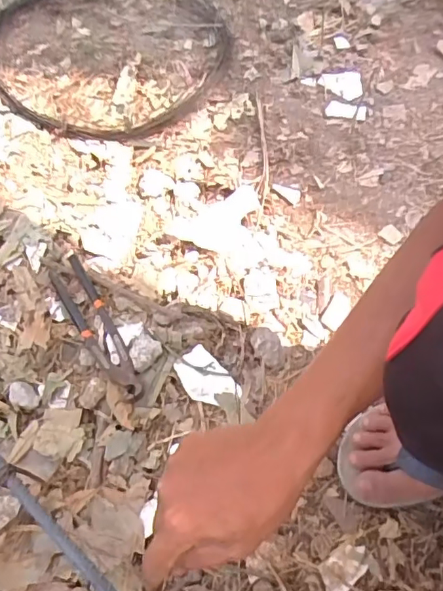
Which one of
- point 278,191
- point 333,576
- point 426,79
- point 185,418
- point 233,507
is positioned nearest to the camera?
point 233,507

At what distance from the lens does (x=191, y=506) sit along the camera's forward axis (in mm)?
330

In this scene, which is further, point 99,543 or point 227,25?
point 227,25

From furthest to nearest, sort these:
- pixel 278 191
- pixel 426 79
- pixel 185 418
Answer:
pixel 426 79 > pixel 278 191 > pixel 185 418

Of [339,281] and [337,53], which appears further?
[337,53]

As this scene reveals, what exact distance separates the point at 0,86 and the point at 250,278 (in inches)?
20.05

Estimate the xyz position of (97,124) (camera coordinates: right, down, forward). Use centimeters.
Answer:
(-18.7, -25.4, 79.1)

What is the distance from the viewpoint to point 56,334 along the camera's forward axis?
25.07 inches

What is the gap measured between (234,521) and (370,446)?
25.0 centimetres

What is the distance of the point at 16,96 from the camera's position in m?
0.81

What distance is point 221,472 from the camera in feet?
1.12

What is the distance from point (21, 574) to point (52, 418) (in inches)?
6.24

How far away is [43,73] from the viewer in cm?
83.1

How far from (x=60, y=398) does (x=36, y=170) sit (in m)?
0.35

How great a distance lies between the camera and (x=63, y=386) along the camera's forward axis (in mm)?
597

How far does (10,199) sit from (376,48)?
0.61 meters

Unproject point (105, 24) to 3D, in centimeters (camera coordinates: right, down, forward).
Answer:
(-18.6, -43.1, 85.2)

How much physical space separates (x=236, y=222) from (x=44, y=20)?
1.589 ft

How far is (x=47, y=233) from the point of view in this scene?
712mm

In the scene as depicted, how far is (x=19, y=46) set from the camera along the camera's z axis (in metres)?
0.85

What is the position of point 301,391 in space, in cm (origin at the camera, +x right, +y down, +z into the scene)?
(5.5, 6.7, 35.5)

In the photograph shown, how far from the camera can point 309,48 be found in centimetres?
83.6
